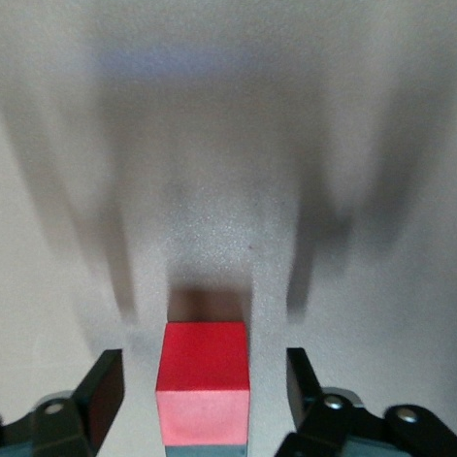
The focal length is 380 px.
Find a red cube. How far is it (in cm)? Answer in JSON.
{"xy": [202, 386], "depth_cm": 13.5}
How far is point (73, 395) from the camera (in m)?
0.119
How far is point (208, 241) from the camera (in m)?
0.146
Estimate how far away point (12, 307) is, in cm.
16.5
